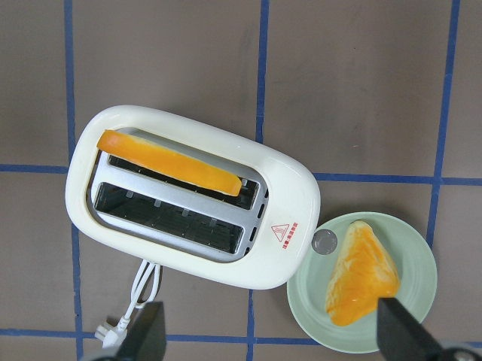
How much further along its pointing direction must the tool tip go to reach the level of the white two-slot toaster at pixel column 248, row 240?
approximately 0.149 meters
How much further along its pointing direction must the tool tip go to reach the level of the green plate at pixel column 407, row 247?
approximately 0.305 meters
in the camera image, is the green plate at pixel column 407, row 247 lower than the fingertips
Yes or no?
no
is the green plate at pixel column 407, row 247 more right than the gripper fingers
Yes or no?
yes
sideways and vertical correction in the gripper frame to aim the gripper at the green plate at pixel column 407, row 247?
0.210 meters to the right; 0.061 meters down
